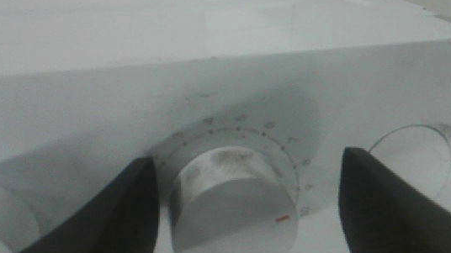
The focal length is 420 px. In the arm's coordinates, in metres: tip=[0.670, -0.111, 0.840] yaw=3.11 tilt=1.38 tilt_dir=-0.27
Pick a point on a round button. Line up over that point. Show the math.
Round button: pixel (411, 157)
Spot straight below the gripper: (239, 183)
Offset right in the image ~ -0.005 m (measured in the arm's xy plane; from this camera angle, the point appears right of the landing spot)
Offset up in the image ~ 0.003 m
Image right, in the arm's axes = (cos(yaw), sin(yaw)) = (cos(3.11), sin(3.11)) = (-1.000, 0.032)
Image up, in the arm's axes = (-sin(yaw), cos(yaw)) = (-0.032, -1.000)
Move = offset right * image right + offset up * image up = -0.005 * (-1.000, 0.032) + 0.003 * (-0.032, -1.000) = (0.005, -0.003) m
Goal = tip + move = (0.670, -0.111) + (0.005, -0.003) = (0.675, -0.114) m
Distance to move = sqrt(0.005**2 + (-0.003)**2) = 0.006 m
Already lined up (within 0.02 m)? 0.006 < 0.02, so yes
